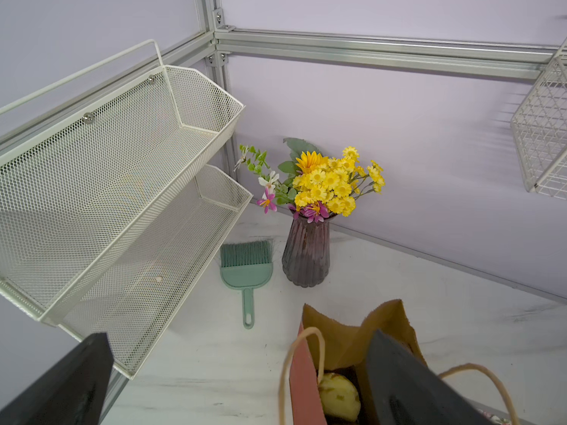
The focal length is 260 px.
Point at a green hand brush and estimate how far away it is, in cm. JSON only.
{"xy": [246, 268], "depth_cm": 59.7}
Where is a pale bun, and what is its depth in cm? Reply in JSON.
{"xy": [338, 395], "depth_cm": 35.9}
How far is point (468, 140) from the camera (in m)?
0.425
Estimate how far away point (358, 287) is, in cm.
55.1
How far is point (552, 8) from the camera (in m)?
0.299
